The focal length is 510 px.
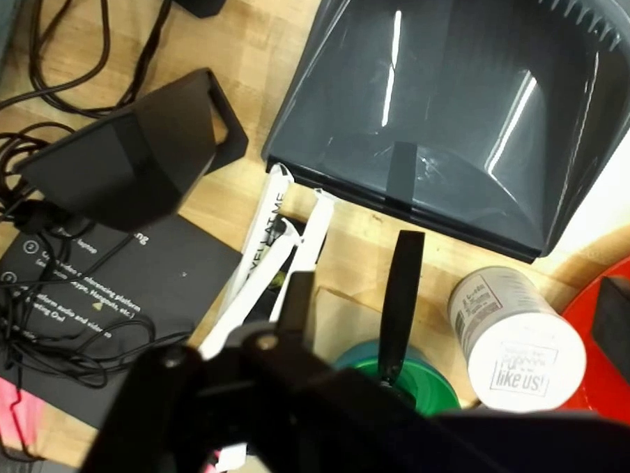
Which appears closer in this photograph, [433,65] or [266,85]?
[433,65]

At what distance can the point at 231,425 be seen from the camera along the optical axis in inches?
4.50

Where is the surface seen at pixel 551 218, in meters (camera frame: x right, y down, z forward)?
(0.183, -0.014, 0.380)

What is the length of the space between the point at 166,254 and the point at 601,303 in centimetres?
33.0

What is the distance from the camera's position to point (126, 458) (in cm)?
8.3

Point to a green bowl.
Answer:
(429, 386)

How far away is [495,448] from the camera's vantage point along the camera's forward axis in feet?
0.257

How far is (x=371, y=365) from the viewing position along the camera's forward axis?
0.382 m

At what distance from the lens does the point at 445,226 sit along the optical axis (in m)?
0.394

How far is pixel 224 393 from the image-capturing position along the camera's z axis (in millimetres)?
111

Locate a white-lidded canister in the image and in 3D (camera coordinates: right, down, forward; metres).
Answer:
(519, 361), at (0.136, 0.083, 0.329)

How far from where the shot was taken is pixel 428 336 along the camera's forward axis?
0.427 metres

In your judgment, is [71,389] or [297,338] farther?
[71,389]

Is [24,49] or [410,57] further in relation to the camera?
[24,49]

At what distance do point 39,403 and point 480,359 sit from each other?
37.7 centimetres

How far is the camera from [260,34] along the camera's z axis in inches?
14.56

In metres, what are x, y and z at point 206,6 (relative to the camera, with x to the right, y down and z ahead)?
(-0.074, -0.160, 0.364)

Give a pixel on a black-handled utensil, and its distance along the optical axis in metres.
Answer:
[402, 299], 0.330 metres

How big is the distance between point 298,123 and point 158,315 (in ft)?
0.605

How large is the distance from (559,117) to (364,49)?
0.150m
